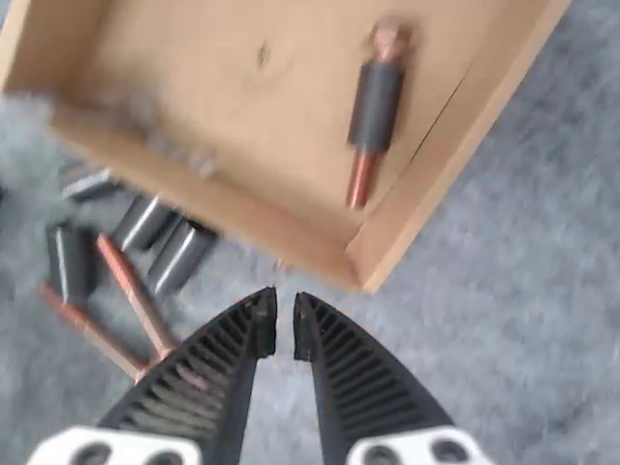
* **farther item, the black sleeve located at (377, 108) vs the spot at pixel (589, 348):** the spot at pixel (589, 348)
* **farther item, the spot at pixel (562, 58) vs the spot at pixel (357, 400):** the spot at pixel (562, 58)
* **farther item, the spot at pixel (205, 449) vs the spot at pixel (480, 278):** the spot at pixel (480, 278)
* **depth of the spot at pixel (287, 58):** 7.7 inches
* **depth reading for the spot at pixel (318, 242):** 8.0 inches
* **line length the spot at pixel (589, 348) to the black sleeve located at (377, 108):** 6.5 inches
